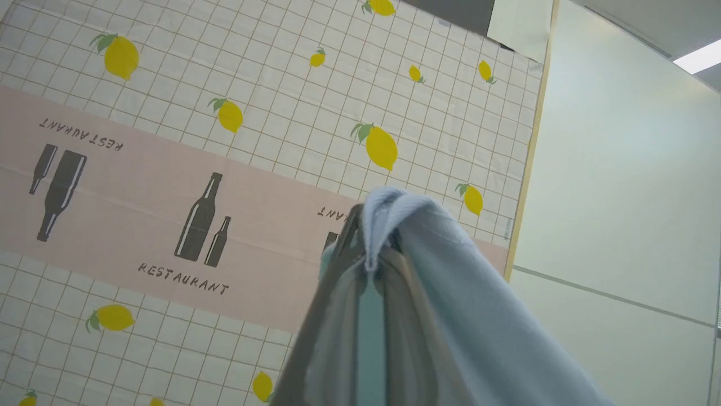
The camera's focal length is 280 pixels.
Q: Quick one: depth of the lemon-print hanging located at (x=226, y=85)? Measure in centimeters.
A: 62.1 cm
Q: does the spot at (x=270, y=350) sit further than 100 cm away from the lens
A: no
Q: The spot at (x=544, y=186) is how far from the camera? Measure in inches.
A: 30.5 in
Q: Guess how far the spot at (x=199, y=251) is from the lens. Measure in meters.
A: 0.570 m
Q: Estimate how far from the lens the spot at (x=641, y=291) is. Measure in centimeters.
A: 80.8 cm
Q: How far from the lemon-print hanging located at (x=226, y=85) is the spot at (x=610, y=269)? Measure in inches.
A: 46.5 in
